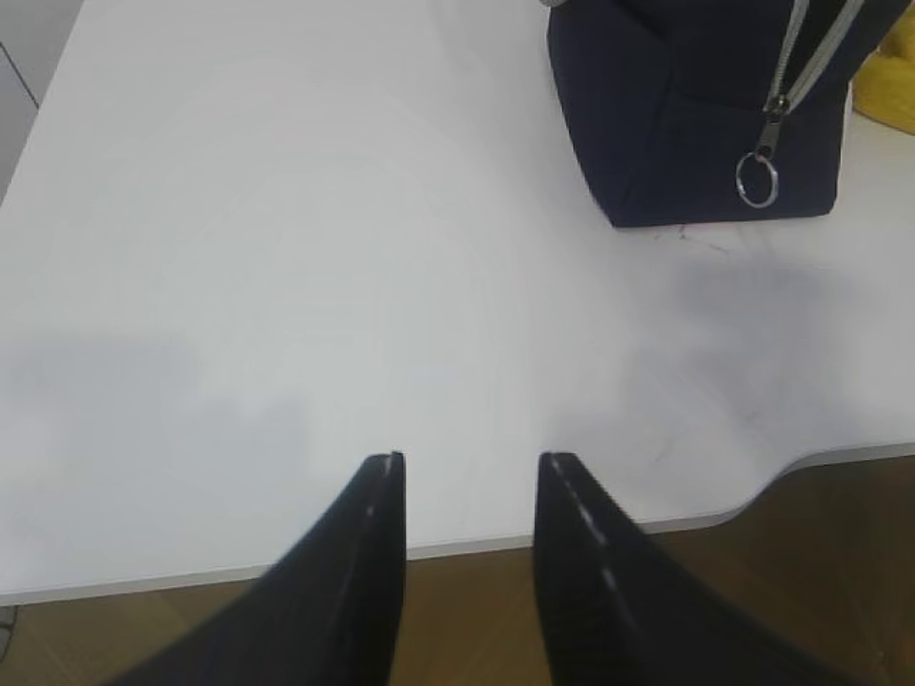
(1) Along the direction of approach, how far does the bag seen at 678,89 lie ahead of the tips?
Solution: 28.2 cm.
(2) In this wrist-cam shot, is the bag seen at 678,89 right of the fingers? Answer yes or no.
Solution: Yes
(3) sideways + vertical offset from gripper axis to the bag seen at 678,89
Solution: 10.8 cm to the right; 5.6 cm up.
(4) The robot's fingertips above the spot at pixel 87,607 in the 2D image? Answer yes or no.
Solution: Yes.
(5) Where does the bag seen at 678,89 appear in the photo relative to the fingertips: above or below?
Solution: Above.
